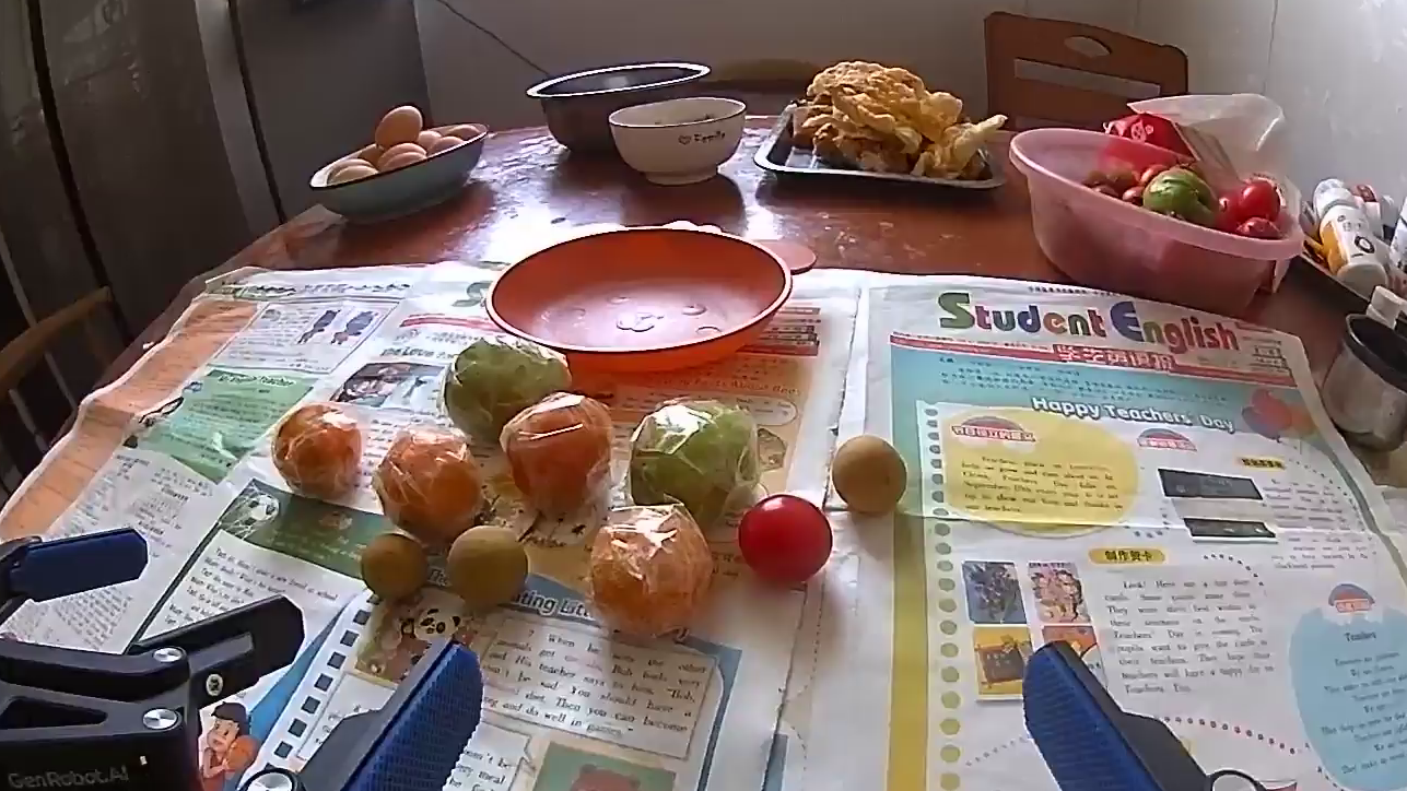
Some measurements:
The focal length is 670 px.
The vertical direction in the picture that takes the wrapped fruits to the orange bowl located at <640, 299> is up.
the depth move for the orange bowl located at <640, 299> to reach the wrapped fruits, relative to the camera, is closer
